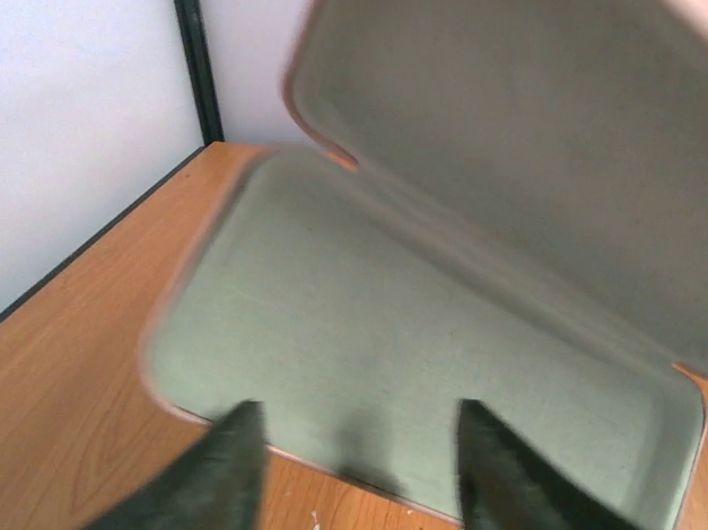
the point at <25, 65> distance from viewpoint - 46.1 centimeters
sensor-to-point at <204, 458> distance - 6.7 centimeters
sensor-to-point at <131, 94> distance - 62.0 centimeters
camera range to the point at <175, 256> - 52.3 centimeters
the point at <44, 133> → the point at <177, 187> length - 18.5 centimeters
